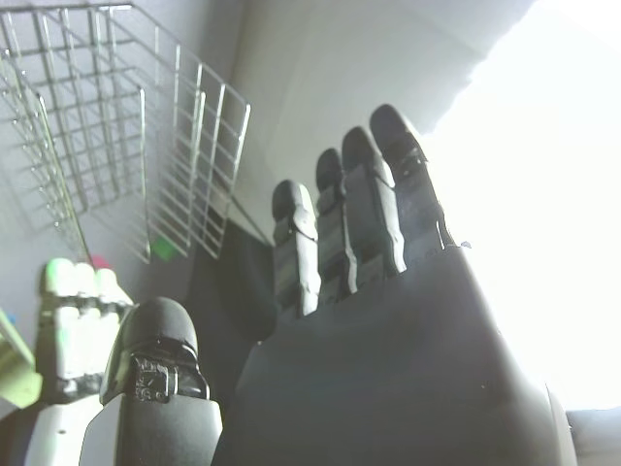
Q: Checking: how far is the surface at (279, 133) from the surface at (567, 271)?
[1] 210mm
[2] 434mm
A: 2
Q: Report the depth value at the surface at (567, 271).
[1] 211mm
[2] 421mm
[3] 1682mm
[4] 842mm
A: 2
Q: How far back from the lens is the surface at (465, 130)?
[1] 356mm
[2] 610mm
A: 1
